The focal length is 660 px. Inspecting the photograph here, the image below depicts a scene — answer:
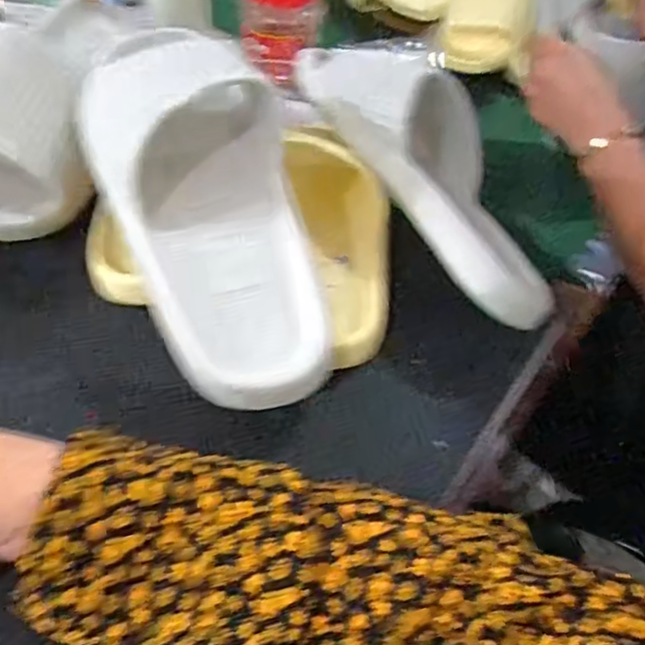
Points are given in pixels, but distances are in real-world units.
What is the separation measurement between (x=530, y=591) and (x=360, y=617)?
0.068 meters

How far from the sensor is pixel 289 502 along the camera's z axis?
27.9 centimetres

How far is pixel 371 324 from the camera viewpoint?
1.346 feet

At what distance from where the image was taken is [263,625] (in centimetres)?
25.7

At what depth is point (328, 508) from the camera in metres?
0.281

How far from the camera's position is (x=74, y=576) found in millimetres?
262

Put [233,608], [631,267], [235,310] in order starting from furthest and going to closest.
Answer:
1. [631,267]
2. [235,310]
3. [233,608]

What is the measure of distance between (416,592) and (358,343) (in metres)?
0.166

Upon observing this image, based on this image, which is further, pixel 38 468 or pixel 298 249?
pixel 298 249

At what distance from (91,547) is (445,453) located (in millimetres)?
201

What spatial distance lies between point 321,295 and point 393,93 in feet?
0.557

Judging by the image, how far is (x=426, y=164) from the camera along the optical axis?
546mm

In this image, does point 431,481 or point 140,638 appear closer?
point 140,638

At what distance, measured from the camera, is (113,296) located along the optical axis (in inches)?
17.18

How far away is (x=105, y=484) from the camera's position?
0.263 meters

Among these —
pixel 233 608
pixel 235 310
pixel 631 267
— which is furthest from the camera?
pixel 631 267

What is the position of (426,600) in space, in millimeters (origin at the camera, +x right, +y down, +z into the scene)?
(42, 112, 264)

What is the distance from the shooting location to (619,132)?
580mm

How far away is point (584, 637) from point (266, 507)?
132mm

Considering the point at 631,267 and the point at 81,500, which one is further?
the point at 631,267

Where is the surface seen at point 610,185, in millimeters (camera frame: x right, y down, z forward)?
(258, -123, 589)

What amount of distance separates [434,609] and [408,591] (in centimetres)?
1.2

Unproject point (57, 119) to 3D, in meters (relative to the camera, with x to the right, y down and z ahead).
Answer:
(-0.175, -0.134, 0.433)
